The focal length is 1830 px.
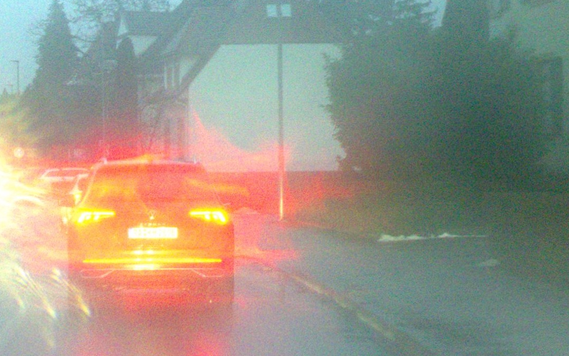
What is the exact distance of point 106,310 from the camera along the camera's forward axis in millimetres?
18671

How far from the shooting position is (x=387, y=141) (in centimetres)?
3575

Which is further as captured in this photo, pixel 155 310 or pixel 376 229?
pixel 376 229

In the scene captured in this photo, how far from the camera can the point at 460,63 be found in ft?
112

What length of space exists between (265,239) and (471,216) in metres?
16.2

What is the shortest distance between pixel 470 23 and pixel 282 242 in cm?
2273

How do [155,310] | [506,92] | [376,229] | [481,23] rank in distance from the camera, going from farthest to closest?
[481,23], [376,229], [506,92], [155,310]

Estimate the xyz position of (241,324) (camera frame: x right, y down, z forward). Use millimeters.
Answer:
(-438, 1487, 18688)

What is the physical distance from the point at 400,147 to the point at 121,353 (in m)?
17.5

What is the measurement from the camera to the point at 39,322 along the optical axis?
59.9ft

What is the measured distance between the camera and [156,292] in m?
18.7

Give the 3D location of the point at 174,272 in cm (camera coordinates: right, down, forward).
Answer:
(-113, 96, 1868)

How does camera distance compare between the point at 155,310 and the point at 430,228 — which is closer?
the point at 155,310

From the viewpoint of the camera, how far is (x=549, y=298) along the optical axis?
19.3 meters

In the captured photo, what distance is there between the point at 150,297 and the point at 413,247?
1578 cm

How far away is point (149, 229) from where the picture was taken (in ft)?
61.5

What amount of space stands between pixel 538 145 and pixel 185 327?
16.9 m

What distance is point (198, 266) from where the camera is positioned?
1874 centimetres

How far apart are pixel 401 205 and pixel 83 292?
16.1 metres

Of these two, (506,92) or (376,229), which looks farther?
(376,229)

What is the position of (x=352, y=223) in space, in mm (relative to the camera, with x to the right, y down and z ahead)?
(1414, 952, 38234)

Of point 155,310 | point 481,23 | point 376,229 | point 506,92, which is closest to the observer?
point 155,310

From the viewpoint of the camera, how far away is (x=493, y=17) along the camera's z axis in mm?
40839
